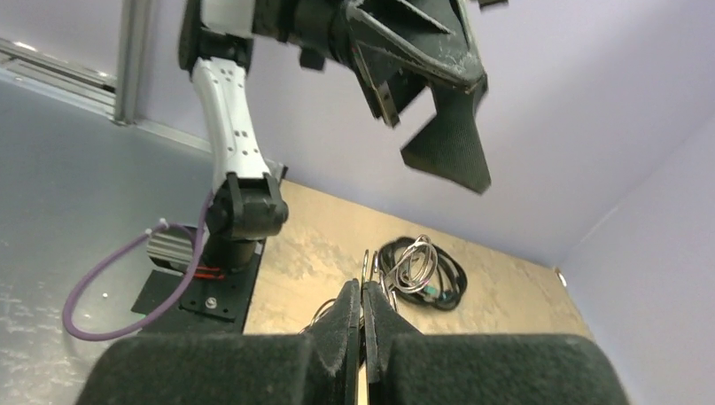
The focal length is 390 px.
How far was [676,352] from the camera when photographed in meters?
0.663

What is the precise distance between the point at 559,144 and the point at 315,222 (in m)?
0.523

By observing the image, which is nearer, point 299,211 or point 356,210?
point 299,211

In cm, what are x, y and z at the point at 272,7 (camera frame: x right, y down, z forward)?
(-7.5, -17.2, 34.1)

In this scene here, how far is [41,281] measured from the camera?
43.3cm

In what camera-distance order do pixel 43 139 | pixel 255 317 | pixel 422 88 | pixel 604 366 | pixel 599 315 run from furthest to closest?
pixel 599 315 → pixel 43 139 → pixel 255 317 → pixel 422 88 → pixel 604 366

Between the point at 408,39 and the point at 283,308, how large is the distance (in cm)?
43.3

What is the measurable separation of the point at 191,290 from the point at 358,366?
0.487 m

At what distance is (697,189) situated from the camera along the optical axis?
0.721 meters

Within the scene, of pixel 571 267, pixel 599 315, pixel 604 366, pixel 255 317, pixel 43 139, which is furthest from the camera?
pixel 571 267

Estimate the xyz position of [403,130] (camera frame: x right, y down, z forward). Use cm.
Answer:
(9.1, -14.1, 75.5)

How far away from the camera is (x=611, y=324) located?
0.793m

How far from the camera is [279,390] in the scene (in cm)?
3.1

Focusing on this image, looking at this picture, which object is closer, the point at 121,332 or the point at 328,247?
the point at 121,332

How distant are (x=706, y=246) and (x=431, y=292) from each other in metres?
0.520

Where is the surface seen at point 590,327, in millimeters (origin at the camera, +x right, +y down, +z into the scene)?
(517, 277, 830)

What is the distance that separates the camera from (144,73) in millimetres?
686

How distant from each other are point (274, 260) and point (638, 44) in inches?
28.96

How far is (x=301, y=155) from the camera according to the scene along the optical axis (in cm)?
78.1

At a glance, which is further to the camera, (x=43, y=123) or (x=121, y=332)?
(x=43, y=123)

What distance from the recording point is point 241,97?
1.739ft

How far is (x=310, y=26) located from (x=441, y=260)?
22.13 inches

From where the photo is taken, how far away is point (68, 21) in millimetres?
704
